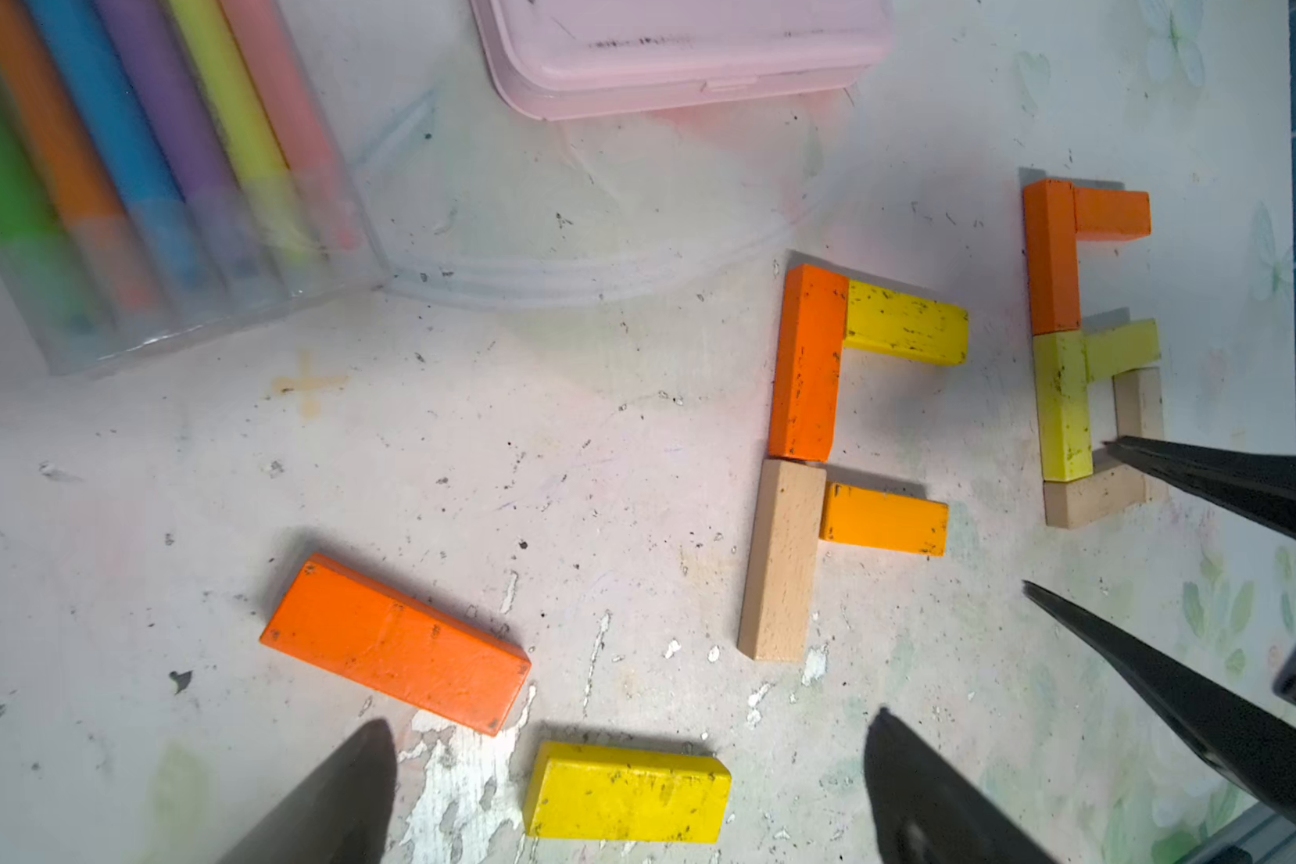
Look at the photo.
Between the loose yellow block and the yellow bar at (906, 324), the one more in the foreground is the loose yellow block.
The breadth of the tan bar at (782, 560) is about 34 millimeters.
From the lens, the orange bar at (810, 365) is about 254 millimeters away.
